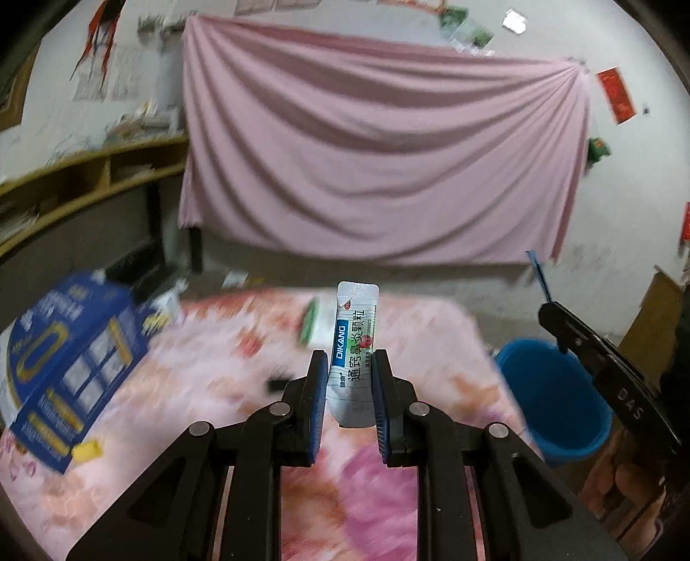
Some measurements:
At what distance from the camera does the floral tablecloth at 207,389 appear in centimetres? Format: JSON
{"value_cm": 20.1}
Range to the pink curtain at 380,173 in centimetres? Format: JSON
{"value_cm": 97.5}
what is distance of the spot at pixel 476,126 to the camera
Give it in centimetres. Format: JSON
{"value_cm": 83.2}
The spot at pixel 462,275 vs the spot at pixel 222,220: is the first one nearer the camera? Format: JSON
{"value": false}
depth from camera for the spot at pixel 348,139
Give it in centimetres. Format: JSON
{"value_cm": 91.5}
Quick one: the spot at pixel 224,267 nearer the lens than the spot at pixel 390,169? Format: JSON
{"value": false}
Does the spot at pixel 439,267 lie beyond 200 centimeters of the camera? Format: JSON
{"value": false}
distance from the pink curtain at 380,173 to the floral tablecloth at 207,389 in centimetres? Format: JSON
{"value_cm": 98.7}
